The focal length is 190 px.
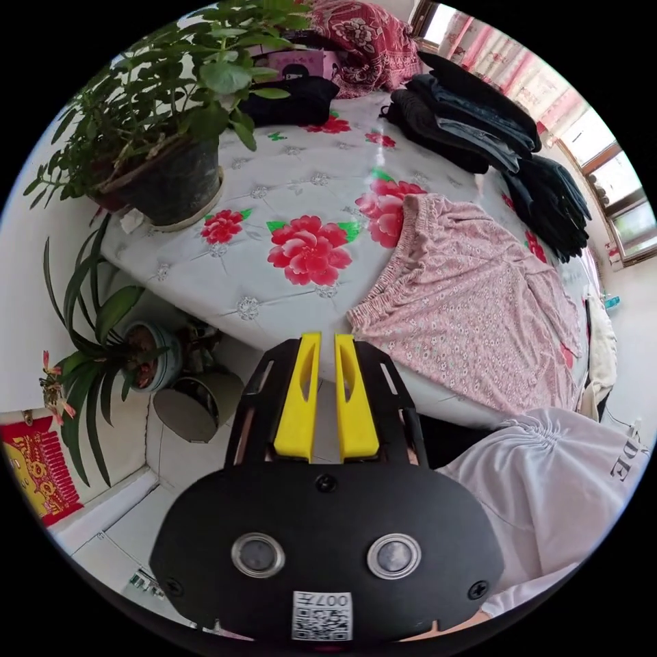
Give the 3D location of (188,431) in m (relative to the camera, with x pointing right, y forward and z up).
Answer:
(-0.625, 0.643, -0.429)

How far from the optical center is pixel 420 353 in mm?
294

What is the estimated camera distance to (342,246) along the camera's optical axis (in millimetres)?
304

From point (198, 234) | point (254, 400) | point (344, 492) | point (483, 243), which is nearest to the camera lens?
point (344, 492)

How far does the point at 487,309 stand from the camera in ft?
1.07

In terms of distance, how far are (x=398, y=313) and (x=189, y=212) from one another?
0.41 m

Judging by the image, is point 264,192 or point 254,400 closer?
point 254,400

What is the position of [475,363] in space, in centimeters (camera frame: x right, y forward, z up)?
(28.4, 30.9, -5.8)

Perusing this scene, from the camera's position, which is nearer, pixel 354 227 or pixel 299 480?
pixel 299 480

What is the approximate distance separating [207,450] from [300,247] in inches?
53.05

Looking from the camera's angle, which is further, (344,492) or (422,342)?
(422,342)

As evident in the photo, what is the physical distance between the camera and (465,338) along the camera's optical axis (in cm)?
31.0

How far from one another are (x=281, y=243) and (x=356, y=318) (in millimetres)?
175

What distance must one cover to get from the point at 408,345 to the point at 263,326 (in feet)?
0.75

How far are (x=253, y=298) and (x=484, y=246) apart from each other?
511 millimetres

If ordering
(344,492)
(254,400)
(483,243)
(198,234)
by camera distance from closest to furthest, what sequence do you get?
(344,492) → (254,400) → (198,234) → (483,243)

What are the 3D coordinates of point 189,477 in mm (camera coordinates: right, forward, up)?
(-1014, 911, -1029)

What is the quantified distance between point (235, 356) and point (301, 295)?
3.127 ft

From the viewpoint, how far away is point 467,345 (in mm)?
310

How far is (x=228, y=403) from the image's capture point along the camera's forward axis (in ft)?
2.64

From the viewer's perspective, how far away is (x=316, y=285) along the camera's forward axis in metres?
0.29

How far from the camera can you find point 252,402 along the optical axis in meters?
0.07

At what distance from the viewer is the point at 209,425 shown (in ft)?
2.08
